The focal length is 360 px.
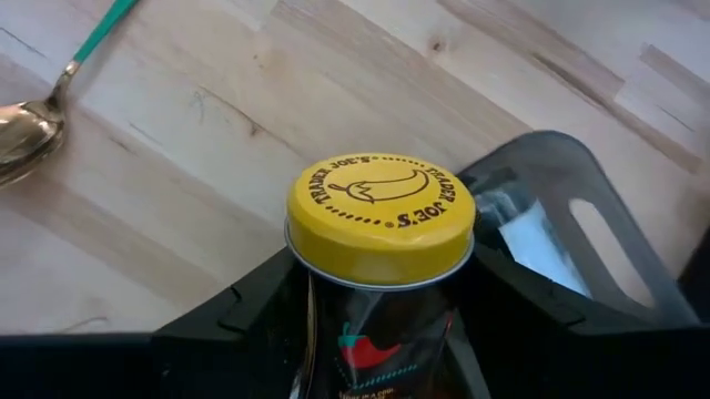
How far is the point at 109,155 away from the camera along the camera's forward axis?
0.680ft

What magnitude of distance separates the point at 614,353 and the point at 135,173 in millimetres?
230

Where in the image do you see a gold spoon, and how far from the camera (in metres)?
[27,126], 0.191 metres

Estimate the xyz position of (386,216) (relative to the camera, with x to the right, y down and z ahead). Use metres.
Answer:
(0.007, 0.004, 0.077)

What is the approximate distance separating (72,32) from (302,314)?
22.5 cm

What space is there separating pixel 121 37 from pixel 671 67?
0.335m

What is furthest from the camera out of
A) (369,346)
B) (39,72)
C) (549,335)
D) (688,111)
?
(688,111)

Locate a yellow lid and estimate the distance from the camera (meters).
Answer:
(381, 216), 0.077 meters

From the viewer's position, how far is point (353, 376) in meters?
0.084

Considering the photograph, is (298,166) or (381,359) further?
(298,166)

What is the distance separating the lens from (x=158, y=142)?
0.685 feet

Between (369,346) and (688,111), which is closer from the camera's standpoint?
(369,346)

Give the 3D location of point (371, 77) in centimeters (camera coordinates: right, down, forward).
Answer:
(1.0, -7.2, 21.5)

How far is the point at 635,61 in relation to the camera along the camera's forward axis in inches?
8.81

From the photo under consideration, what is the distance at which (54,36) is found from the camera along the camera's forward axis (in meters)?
0.206

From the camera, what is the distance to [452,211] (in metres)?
0.080

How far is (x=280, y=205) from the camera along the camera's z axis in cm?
21.2

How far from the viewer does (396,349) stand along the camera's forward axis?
8.3 cm

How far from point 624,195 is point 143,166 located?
0.291 metres
